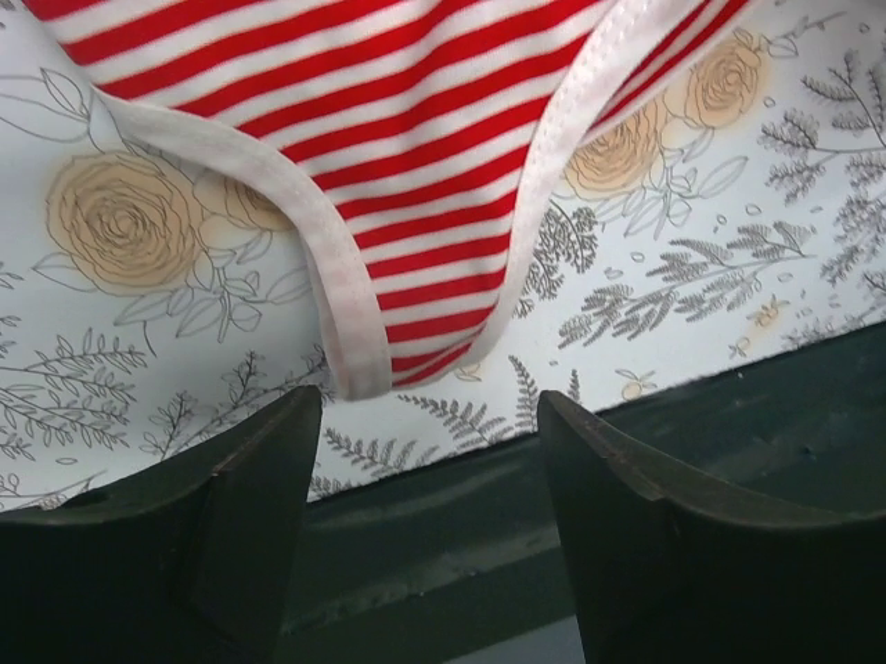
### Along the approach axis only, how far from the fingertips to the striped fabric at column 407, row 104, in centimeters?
3.8 cm

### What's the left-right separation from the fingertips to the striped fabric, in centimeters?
left 0.4 cm

